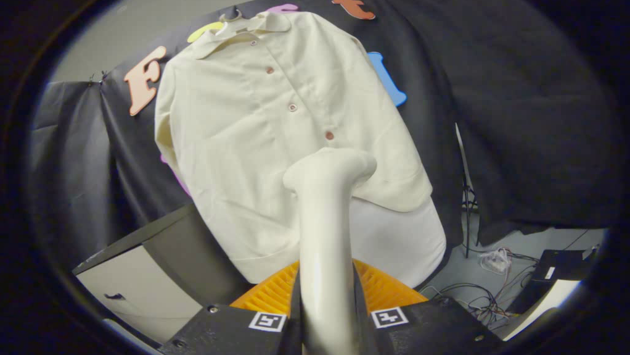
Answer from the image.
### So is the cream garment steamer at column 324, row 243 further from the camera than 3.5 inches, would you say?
yes

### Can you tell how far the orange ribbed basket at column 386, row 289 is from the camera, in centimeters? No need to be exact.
9

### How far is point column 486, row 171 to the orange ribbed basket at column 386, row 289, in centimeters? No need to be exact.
97

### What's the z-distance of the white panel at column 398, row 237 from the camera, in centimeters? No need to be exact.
31

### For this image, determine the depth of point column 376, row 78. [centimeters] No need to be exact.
32

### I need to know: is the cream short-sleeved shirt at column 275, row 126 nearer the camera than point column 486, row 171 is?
yes

